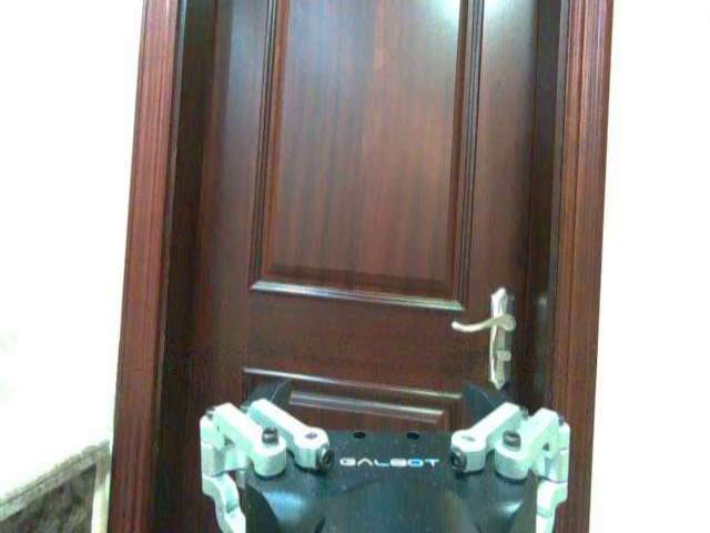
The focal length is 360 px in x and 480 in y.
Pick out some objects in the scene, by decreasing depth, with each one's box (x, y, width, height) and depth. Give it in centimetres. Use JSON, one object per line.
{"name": "brown wooden door", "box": [173, 0, 364, 531], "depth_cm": 74.8}
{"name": "silver door handle", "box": [452, 288, 64, 101], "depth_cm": 67.8}

